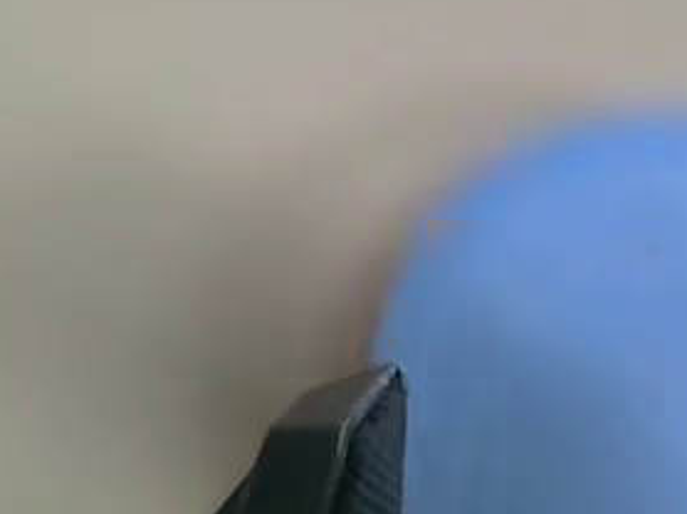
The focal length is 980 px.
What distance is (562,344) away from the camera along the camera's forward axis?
196mm

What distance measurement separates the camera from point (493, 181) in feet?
0.684

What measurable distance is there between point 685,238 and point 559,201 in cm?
4.0

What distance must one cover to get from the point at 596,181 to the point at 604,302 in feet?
0.100

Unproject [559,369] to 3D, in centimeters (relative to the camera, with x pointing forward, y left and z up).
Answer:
(19.1, -4.3, -2.2)

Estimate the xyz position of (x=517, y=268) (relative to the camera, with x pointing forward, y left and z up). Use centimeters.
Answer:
(20.2, -3.7, -0.2)

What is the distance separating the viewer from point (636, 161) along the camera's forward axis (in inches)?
9.06

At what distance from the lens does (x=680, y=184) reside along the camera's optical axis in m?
0.236

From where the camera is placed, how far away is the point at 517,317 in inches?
7.71

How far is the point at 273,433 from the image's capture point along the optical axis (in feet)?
0.260

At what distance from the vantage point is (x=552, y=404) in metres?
0.184

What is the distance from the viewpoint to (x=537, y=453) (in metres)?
0.175

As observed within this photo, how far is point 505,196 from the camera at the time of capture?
8.17 inches

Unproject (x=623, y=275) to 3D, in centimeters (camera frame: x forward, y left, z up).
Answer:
(21.6, -6.3, -0.4)
